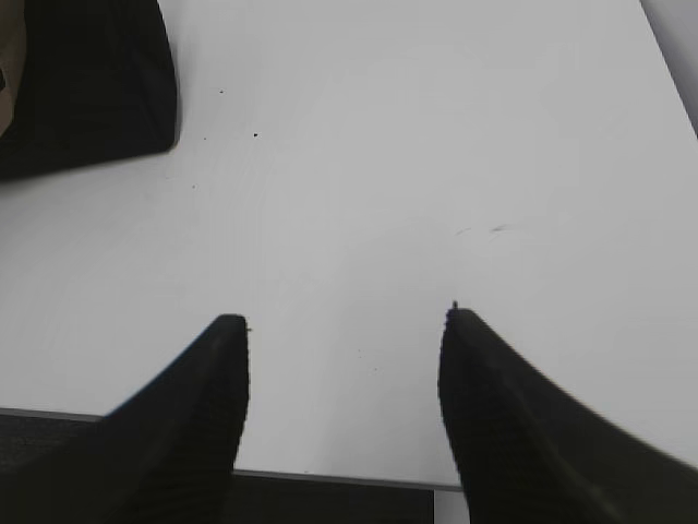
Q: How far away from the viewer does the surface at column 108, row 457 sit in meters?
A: Approximately 0.068 m.
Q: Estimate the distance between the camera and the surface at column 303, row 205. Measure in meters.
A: Approximately 0.386 m.
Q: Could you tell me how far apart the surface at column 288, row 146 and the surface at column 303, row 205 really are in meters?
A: Approximately 0.057 m.
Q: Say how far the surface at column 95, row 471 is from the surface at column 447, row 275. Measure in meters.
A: Approximately 0.304 m.
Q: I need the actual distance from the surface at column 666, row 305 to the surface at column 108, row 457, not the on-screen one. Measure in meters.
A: Approximately 0.353 m.
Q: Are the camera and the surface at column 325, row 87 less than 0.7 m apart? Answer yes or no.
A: Yes.
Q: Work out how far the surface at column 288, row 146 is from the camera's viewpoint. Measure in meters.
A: Approximately 0.415 m.
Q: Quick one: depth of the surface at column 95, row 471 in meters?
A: Approximately 0.065 m.
